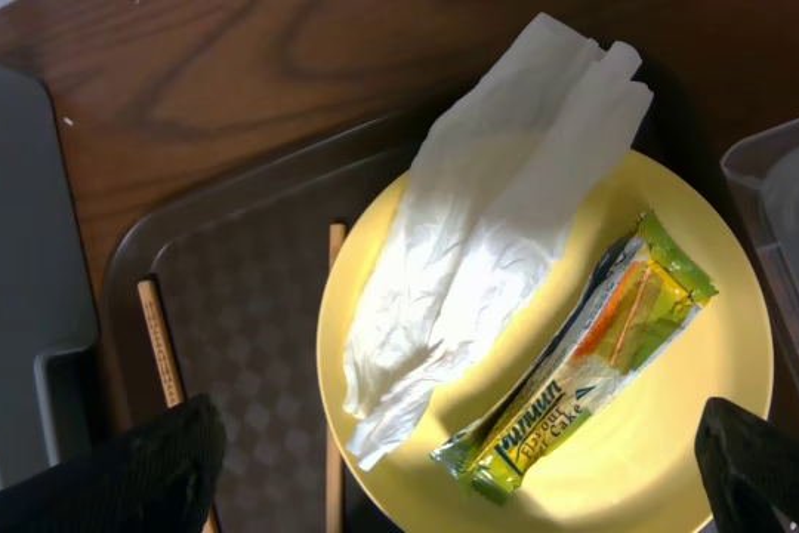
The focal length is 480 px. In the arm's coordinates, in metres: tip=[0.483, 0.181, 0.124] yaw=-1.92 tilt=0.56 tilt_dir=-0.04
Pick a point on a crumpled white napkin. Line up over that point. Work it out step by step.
Crumpled white napkin: at (474, 253)
Where the gripper would land: (508, 370)
Gap right in the picture ≈ -0.011 m
Gap up in the picture ≈ 0.049 m
Picture right, in the arm's axes = (cos(yaw), sin(yaw)) = (cos(-1.92), sin(-1.92)) = (-0.342, -0.940)
Picture up, in the arm's axes = (-sin(yaw), cos(yaw)) = (0.940, -0.342)
Move = gap right * picture right + gap up * picture up = -0.011 * (-0.342, -0.940) + 0.049 * (0.940, -0.342) = (0.050, -0.006) m
Goal = tip + move = (0.483, 0.181) + (0.050, -0.006) = (0.533, 0.175) m
Length of the move = sqrt(0.050^2 + (-0.006)^2) = 0.050 m
Lined up to begin with (within 0.02 m)? 0.050 >= 0.02, so no
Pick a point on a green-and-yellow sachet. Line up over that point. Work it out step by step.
Green-and-yellow sachet: at (592, 363)
Where the gripper would land: (508, 370)
Gap right in the picture ≈ 0.036 m
Gap up in the picture ≈ 0.004 m
Picture right, in the arm's axes = (cos(yaw), sin(yaw)) = (cos(-1.92), sin(-1.92)) = (-0.342, -0.940)
Picture up, in the arm's axes = (-sin(yaw), cos(yaw)) = (0.940, -0.342)
Move = gap right * picture right + gap up * picture up = 0.036 * (-0.342, -0.940) + 0.004 * (0.940, -0.342) = (-0.009, -0.035) m
Goal = tip + move = (0.483, 0.181) + (-0.009, -0.035) = (0.474, 0.146) m
Length of the move = sqrt((-0.009)^2 + (-0.035)^2) = 0.036 m
Lined up to begin with (within 0.02 m)? 0.036 >= 0.02, so no
